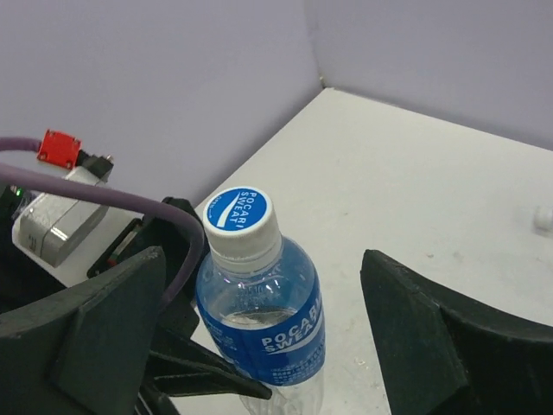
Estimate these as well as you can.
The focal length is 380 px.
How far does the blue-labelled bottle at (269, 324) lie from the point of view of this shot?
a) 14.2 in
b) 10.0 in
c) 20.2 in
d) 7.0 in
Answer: d) 7.0 in
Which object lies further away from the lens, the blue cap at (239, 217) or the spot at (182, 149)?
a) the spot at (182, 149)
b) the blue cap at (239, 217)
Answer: a) the spot at (182, 149)
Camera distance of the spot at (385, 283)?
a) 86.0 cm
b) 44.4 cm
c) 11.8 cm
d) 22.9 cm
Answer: c) 11.8 cm
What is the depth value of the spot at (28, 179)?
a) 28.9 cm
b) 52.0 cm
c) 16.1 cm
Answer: c) 16.1 cm
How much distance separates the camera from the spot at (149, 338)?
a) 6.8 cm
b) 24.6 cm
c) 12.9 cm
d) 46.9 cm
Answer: c) 12.9 cm
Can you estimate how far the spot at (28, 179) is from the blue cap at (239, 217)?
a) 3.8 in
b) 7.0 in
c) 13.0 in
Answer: a) 3.8 in
